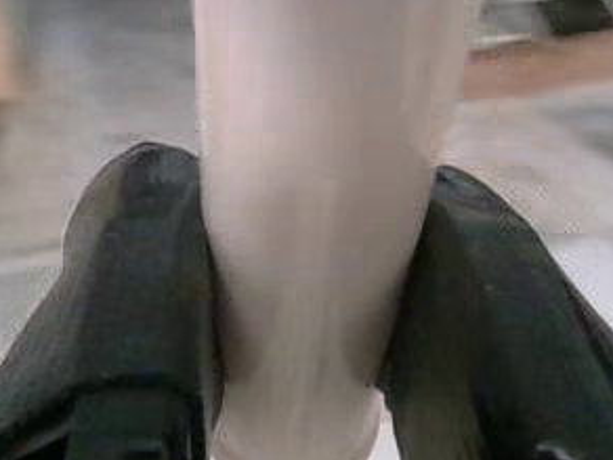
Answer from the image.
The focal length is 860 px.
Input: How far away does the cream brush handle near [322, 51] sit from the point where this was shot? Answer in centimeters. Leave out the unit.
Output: 6.1
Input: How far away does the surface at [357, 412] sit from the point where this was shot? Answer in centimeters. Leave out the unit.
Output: 9.9
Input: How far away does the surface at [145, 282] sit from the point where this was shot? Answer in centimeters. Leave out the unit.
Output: 6.8
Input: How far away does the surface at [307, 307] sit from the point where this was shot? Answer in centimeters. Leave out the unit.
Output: 8.1
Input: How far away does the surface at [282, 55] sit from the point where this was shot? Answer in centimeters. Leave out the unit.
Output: 6.2
